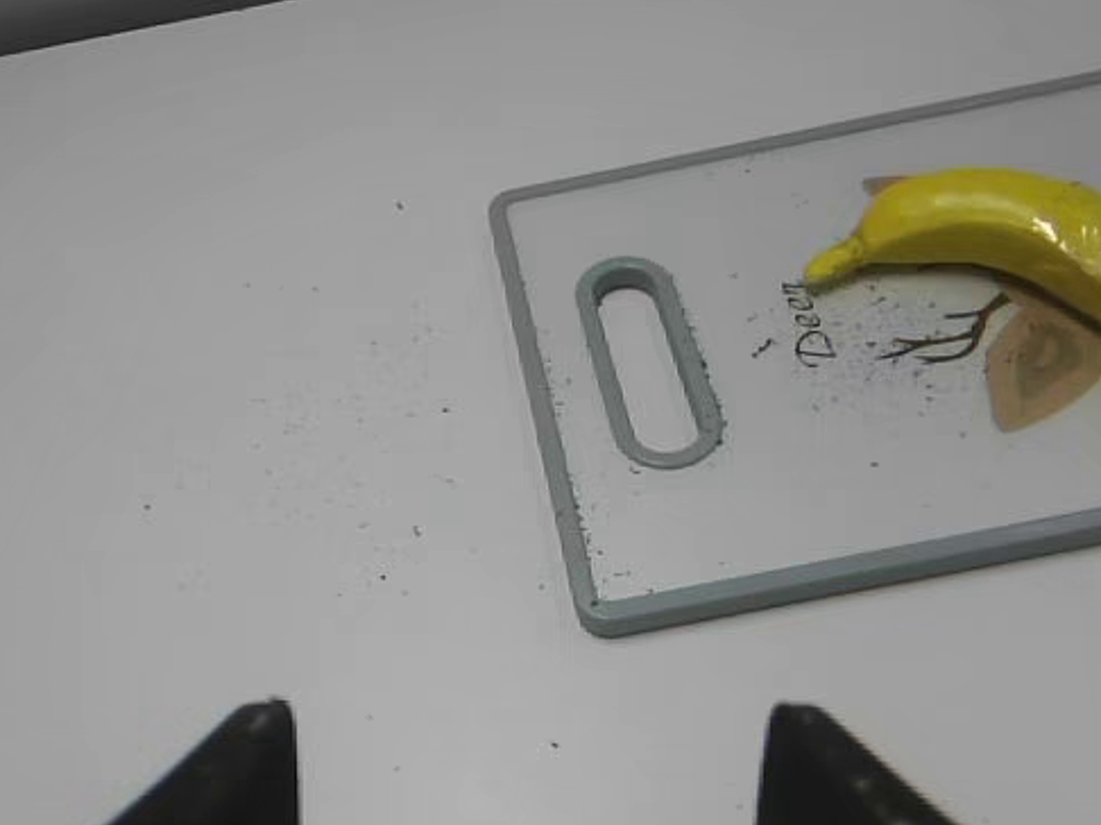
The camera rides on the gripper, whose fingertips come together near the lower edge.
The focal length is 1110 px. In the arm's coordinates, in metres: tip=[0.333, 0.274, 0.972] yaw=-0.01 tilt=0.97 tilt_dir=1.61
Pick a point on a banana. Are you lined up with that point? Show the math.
Banana: pixel (1056, 241)
Where the gripper would land if it went straight down: below the picture
Offset right in the picture ≈ 0.179 m
Offset up in the picture ≈ 0.263 m
Picture right, in the arm's axes = (cos(yaw), sin(yaw)) = (cos(-0.01), sin(-0.01)) = (1.000, -0.010)
Picture up, in the arm's axes = (-sin(yaw), cos(yaw)) = (0.010, 1.000)
Move = offset right · picture right + offset up · picture up = 0.179 · (1.000, -0.010) + 0.263 · (0.010, 1.000) = (0.182, 0.261) m
Target = tip + move = (0.333, 0.274) + (0.182, 0.261) = (0.515, 0.535) m
Length of the move = √(0.182² + 0.261²) = 0.318 m
Lined up (within 0.02 m)? 0.318 ≥ 0.02, so no
